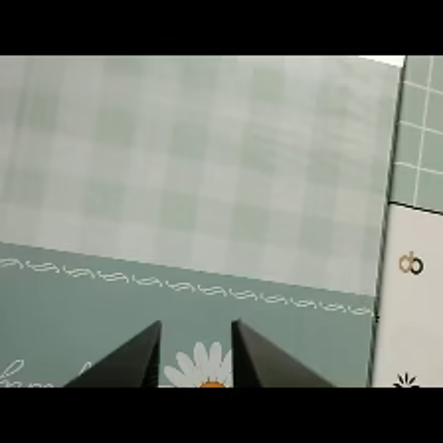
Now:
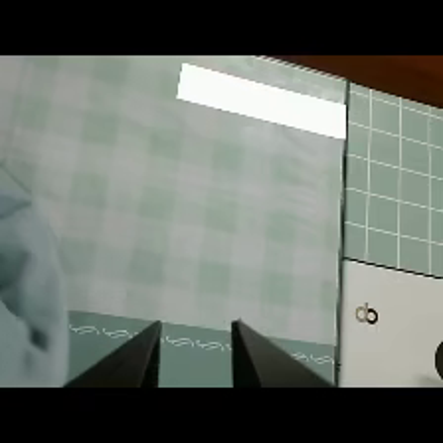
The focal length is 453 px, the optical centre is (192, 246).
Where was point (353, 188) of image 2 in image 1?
[407, 123]
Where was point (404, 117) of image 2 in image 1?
out of view
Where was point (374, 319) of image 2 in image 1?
[419, 269]
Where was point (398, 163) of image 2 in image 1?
out of view
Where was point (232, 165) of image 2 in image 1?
[272, 96]
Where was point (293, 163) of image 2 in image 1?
[341, 94]
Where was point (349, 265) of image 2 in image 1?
[395, 210]
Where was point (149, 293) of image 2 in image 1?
[179, 239]
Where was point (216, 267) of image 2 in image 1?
[251, 212]
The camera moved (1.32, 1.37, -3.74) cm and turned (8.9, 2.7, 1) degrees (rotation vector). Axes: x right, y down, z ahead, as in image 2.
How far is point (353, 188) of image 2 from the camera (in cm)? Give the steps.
In image 1: (407, 123)
Lens distortion: small
With the camera's turn undone = (407, 123) rotated by (-8.9, -2.7, -1) degrees = (374, 194)
Disparity in x = 374 - 353 = 21 px
Pixels from centre = 374 - 192 = 182 px
Depth = (focal length * move right - pixels from centre * move ahead) / disparity = (453 * 1.32 - 182 * (-3.74)) / 21 = (597.96 - (-680.68)) / 21 = 1278.64 / 21 = 60.9 cm
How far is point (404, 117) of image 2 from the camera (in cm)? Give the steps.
In image 1: out of view, so can't triangulate
Estimated depth: about 67.1 cm
